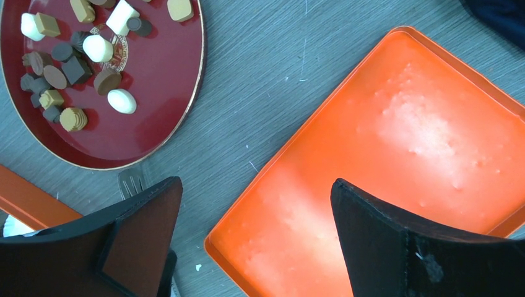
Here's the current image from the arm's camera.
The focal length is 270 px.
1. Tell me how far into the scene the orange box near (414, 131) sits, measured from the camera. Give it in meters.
The camera is 0.262 meters from the orange box near (414, 131).
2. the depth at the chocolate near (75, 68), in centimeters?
Close to 33.3 centimeters.
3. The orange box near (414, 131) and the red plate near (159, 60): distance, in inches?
About 11.6 inches apart.
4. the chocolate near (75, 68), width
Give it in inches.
1.3 inches wide.
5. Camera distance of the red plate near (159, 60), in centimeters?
32.2 centimeters or so.
